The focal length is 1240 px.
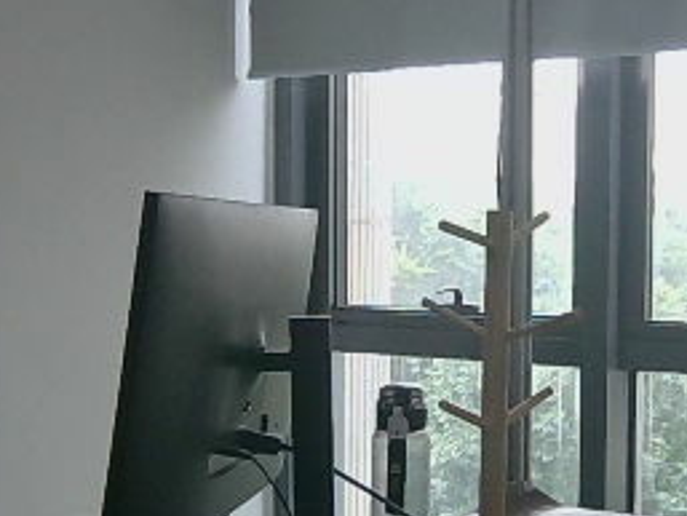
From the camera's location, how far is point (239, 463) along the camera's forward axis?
1.293m

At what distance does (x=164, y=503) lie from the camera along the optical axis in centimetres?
110.4

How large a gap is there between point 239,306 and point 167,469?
0.685 ft

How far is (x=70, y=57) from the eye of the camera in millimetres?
2797

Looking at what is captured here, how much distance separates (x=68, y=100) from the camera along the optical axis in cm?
278.5

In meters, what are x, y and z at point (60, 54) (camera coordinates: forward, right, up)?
(2.764, -0.610, 0.440)

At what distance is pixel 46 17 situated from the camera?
273.6 cm

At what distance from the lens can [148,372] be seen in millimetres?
1047

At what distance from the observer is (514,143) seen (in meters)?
1.534

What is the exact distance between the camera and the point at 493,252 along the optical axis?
117.6 centimetres

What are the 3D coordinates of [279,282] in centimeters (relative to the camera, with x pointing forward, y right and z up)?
(137.5, -7.0, -2.6)

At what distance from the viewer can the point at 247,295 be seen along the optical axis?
1.268 meters

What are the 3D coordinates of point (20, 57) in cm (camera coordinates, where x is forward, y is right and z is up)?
(266.3, -66.9, 41.7)
